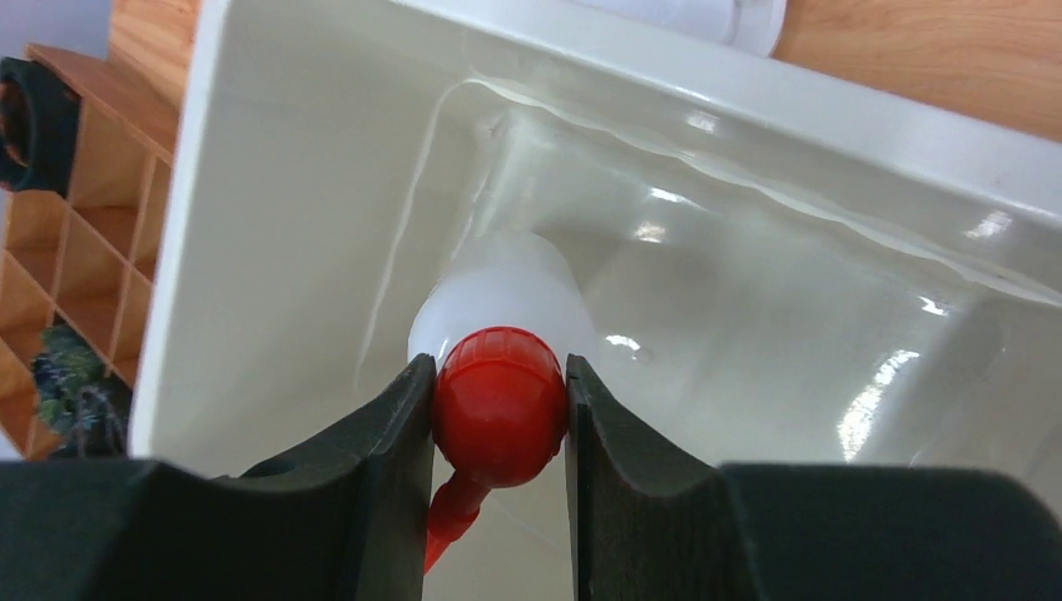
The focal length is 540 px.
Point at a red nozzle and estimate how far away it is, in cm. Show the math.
Location: (499, 406)
Edges: (440, 448), (555, 453)
Size in pixels = sqrt((555 - 440)**2 + (453 - 448)**2) = 115 px
Physical size ~ 2.6 cm
Depth = focal length * physical size / size in pixels = 540 * 2.6 / 115 = 12.2 cm
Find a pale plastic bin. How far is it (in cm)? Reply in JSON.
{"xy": [868, 234], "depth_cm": 17.7}
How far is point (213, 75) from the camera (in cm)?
16.3
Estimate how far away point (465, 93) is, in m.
0.245
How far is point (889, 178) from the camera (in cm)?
9.3
